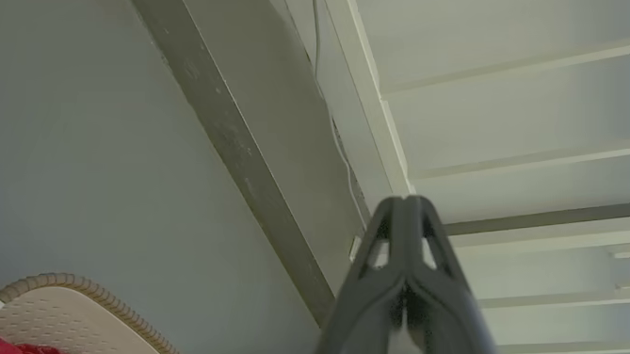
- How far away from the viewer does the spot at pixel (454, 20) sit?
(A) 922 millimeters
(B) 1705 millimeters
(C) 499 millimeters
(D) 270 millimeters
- (A)
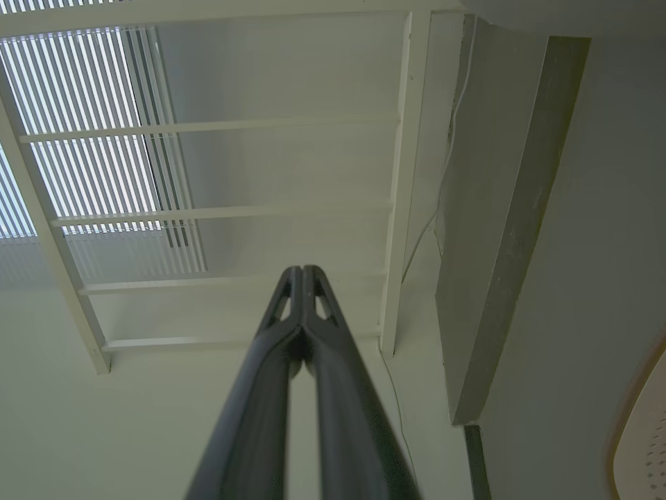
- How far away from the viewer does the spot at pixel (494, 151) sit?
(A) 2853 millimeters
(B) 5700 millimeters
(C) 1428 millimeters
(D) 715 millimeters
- (D)
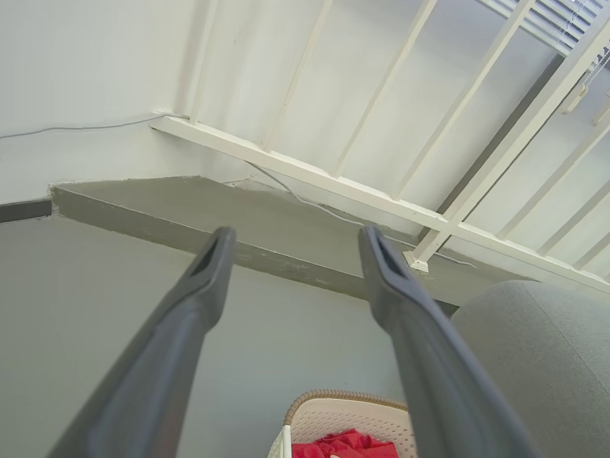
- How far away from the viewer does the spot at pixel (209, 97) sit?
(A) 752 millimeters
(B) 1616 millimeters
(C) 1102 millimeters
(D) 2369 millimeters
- (A)
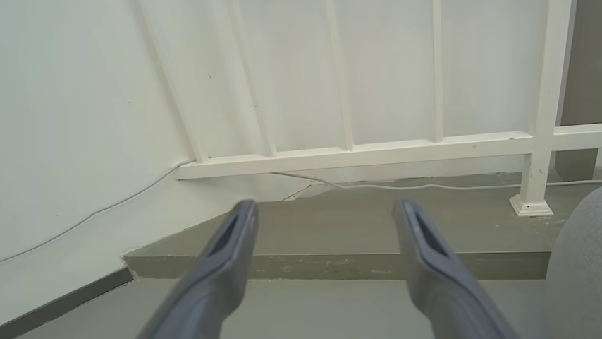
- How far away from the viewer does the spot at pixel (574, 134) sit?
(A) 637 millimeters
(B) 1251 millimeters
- (A)
